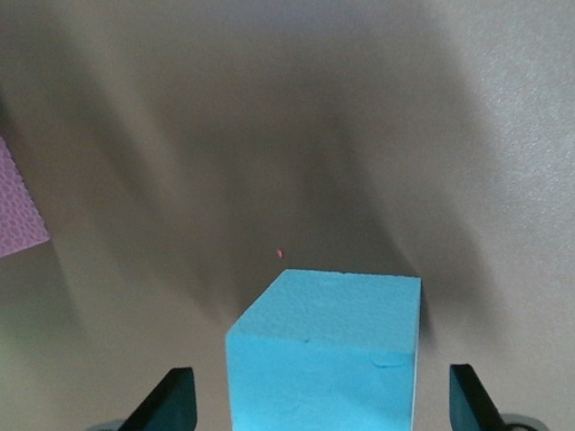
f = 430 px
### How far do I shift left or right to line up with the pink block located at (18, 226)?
left: 0.138 m

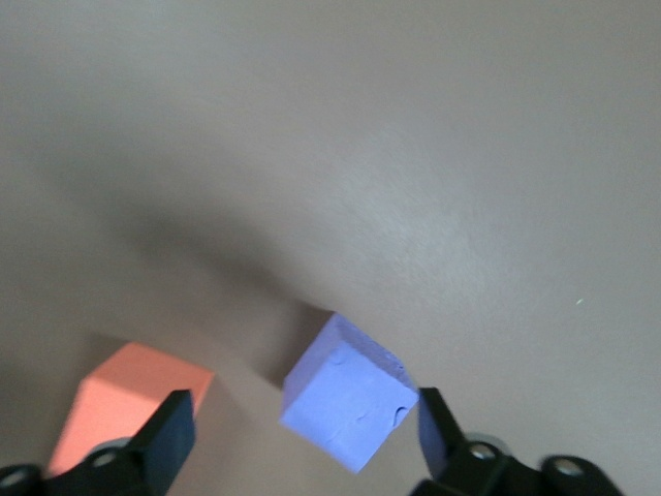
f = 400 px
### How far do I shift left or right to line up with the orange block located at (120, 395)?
left: 0.105 m

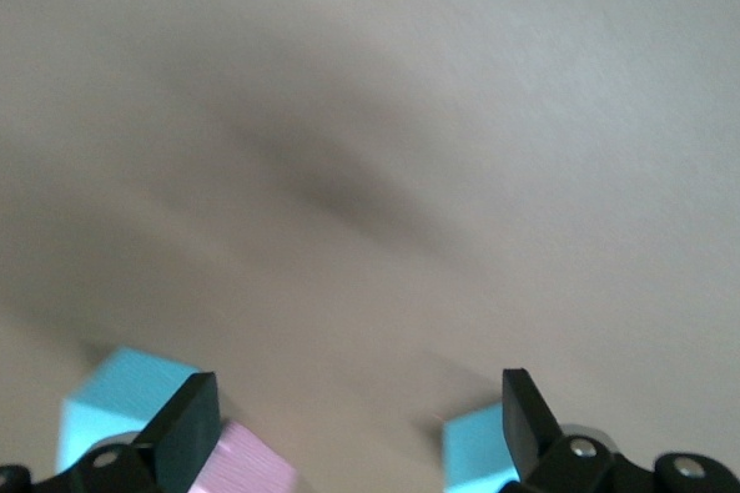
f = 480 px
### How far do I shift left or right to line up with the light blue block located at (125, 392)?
left: 0.152 m

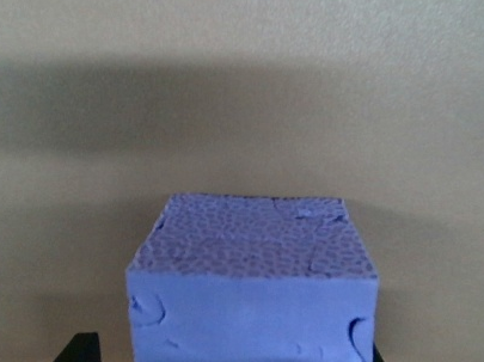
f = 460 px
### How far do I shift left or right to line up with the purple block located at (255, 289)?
right: 0.011 m

